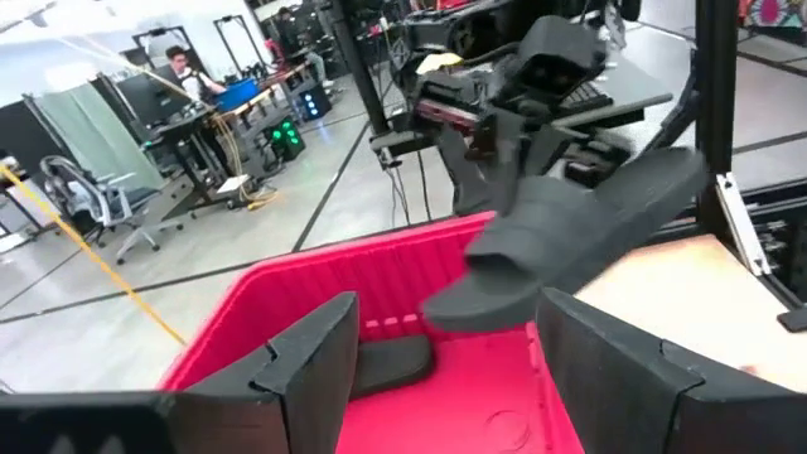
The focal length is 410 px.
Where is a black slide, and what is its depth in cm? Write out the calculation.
Position in the image: (573, 226)
Endpoints: (521, 179), (594, 277)
Size in the image = √((594 − 521)² + (277 − 179)²) = 122 px
True size ≈ 8.5 cm
Distance = focal length × true size / size in the image = 410 × 8.5 / 122 = 28.6 cm
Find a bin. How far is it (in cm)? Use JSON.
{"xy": [483, 409], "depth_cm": 52.0}
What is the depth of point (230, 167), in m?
4.665
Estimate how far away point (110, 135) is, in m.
4.403
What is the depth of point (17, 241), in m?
5.350
